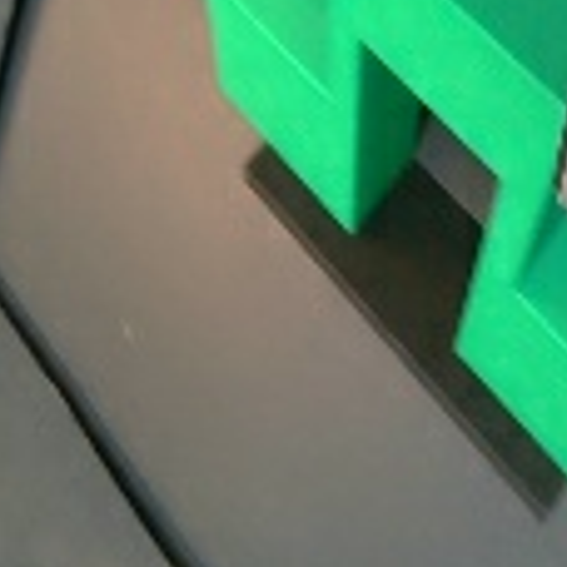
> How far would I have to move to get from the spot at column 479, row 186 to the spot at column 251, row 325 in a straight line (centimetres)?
10.9 centimetres
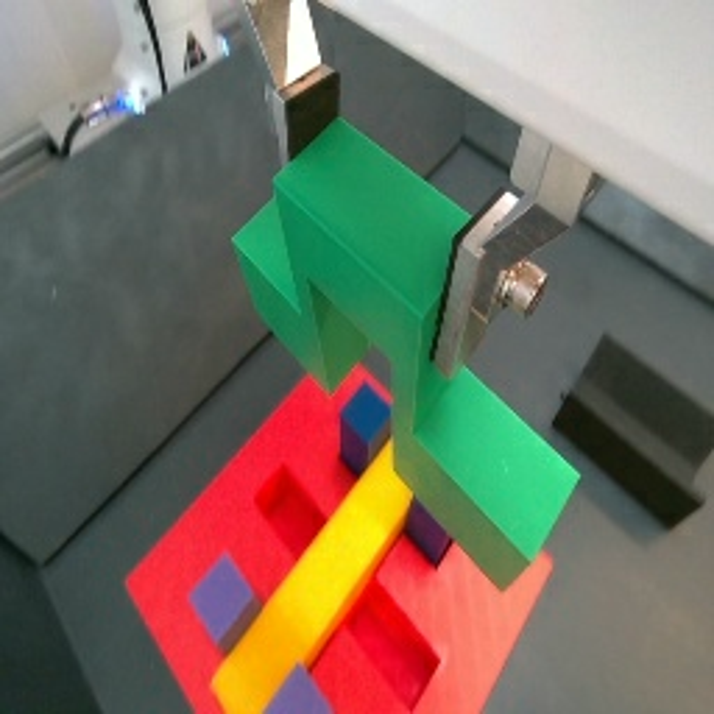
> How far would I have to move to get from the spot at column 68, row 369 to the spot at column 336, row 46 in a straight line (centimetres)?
39.1 centimetres
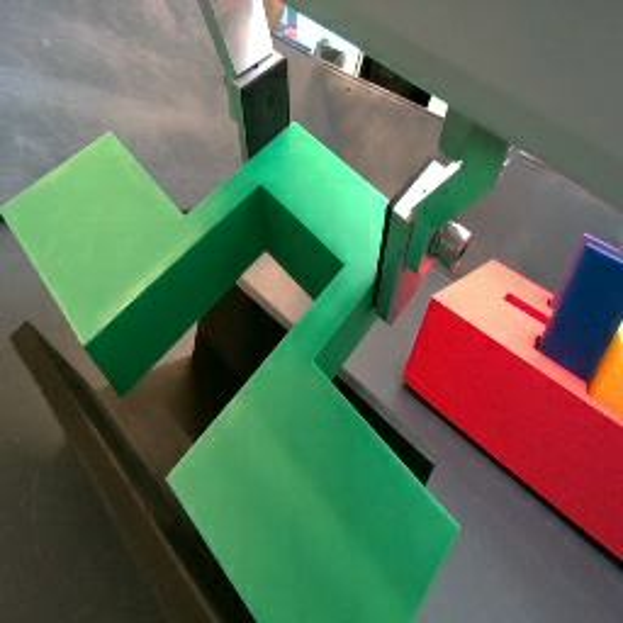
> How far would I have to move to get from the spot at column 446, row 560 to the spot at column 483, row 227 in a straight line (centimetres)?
41.7 centimetres
